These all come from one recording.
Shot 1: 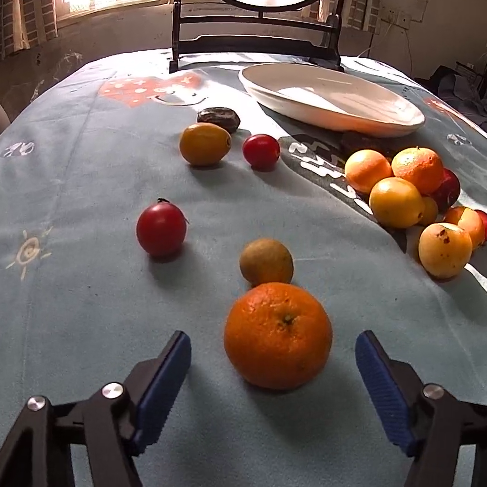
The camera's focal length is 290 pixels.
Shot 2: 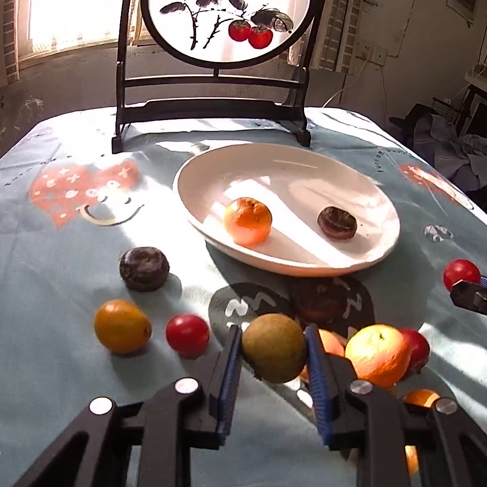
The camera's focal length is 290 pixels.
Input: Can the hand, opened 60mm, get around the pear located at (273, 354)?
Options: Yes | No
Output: Yes
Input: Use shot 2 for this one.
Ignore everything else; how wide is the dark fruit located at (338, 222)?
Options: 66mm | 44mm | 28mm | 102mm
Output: 44mm
